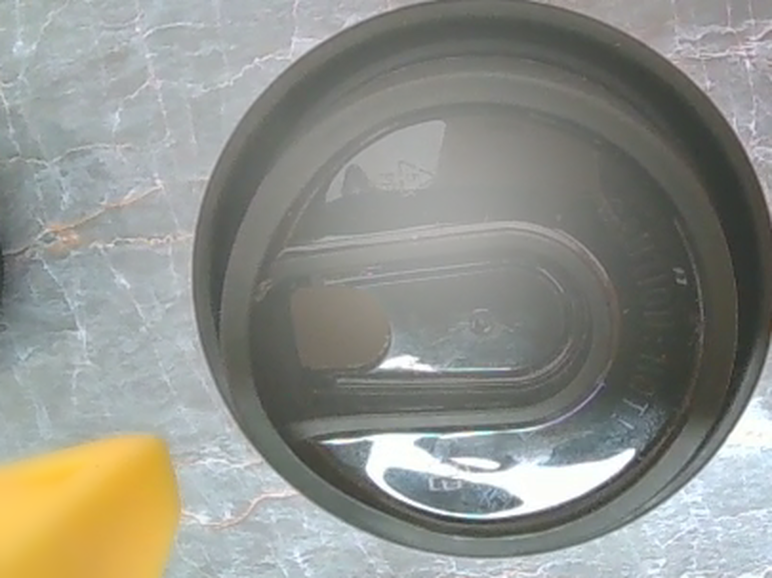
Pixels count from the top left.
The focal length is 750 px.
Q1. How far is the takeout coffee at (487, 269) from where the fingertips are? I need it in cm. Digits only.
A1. 2.6

